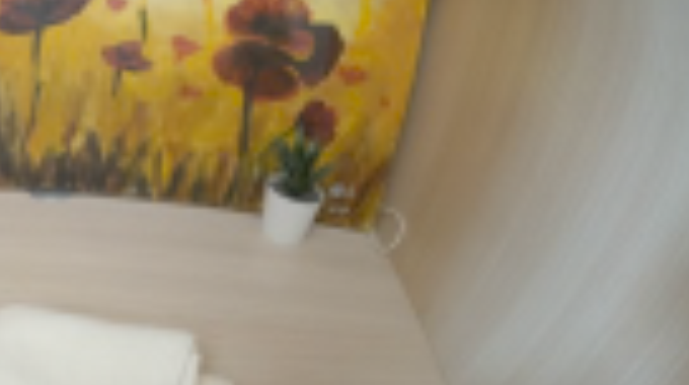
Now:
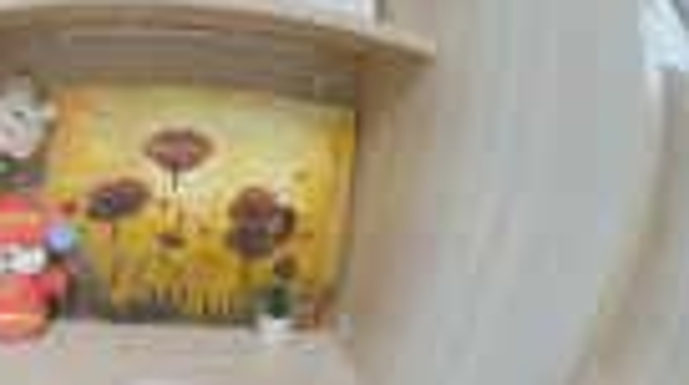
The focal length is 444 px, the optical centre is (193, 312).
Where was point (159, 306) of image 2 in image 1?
[103, 166]
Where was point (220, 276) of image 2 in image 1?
[205, 121]
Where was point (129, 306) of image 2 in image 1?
[54, 165]
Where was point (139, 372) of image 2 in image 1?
[47, 275]
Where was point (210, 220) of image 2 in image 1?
[194, 31]
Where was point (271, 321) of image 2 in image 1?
[284, 204]
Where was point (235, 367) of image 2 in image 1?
[216, 276]
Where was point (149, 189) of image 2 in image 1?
out of view
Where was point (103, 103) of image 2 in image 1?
out of view
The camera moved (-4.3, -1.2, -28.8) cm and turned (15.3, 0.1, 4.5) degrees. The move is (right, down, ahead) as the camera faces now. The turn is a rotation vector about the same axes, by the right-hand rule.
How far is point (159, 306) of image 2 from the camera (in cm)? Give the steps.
In image 1: (103, 166)
Lens distortion: too large to triangulate
Estimated depth ≈ 73.9 cm
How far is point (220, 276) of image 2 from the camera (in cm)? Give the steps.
In image 1: (205, 121)
Lens distortion: too large to triangulate
Estimated depth ≈ 72.8 cm
